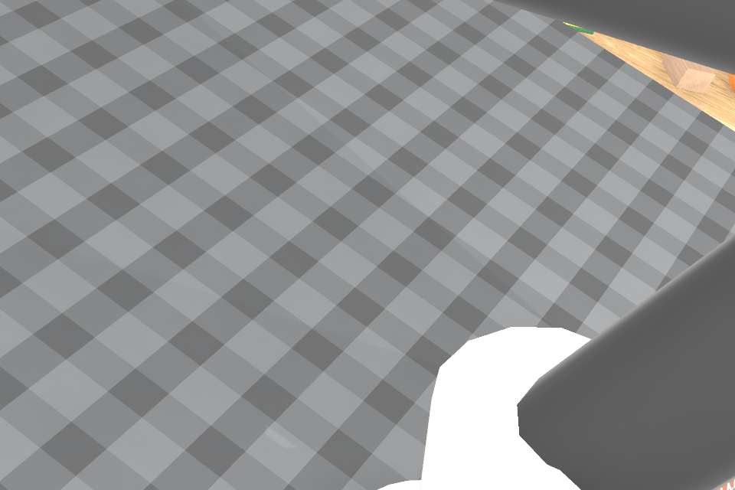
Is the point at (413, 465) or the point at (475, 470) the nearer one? The point at (475, 470).
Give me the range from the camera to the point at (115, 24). About 85.4 cm.
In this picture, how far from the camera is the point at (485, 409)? About 50.3 cm.
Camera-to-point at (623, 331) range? About 46.2 cm.
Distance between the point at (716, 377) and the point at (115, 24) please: About 55.8 cm.
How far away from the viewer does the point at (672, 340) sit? About 43.8 cm.
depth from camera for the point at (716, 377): About 42.6 cm.
